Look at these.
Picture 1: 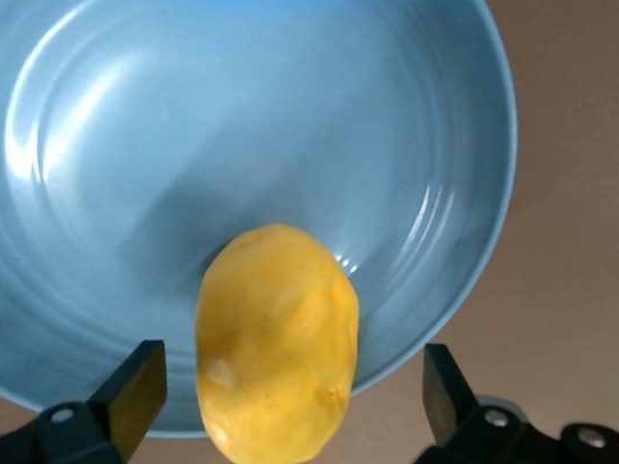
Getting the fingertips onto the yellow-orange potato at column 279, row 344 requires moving 3 millimetres left, 20 millimetres up and 34 millimetres back.
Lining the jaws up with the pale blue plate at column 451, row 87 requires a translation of 52 millimetres right and 96 millimetres up.
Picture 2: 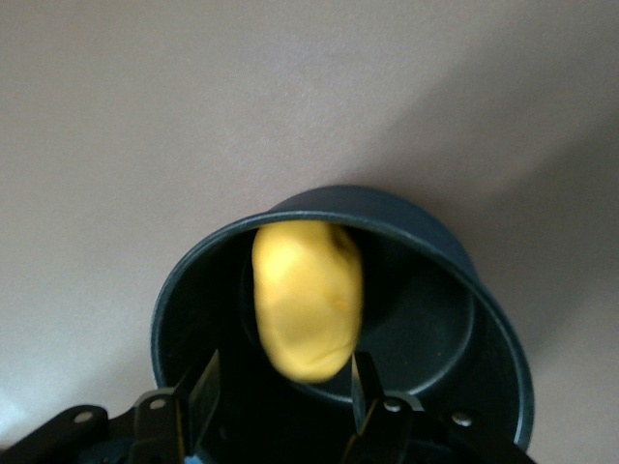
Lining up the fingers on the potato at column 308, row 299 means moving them 9 millimetres right and 30 millimetres up.
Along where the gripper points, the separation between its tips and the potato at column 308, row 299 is 7 millimetres.
